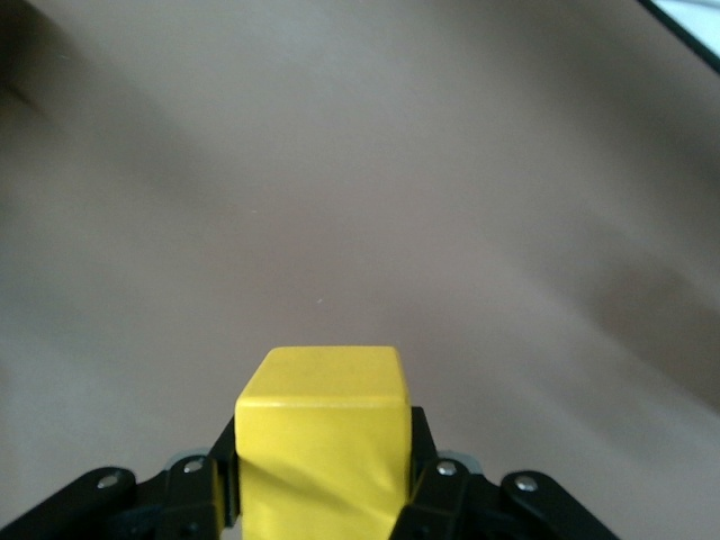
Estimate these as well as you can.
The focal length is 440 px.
From the lens, pixel <138, 325> is about 558 mm away.
Of pixel <365, 335> and pixel <480, 60>, the more remote from the camera is pixel <365, 335>.
The camera is separated from pixel <477, 131> by 466 mm.
The camera sees pixel <639, 291> at a depth of 483 mm.
From the lens, pixel <606, 368> is about 504 mm away.
The distance from the camera to pixel <469, 244> is 492 mm.
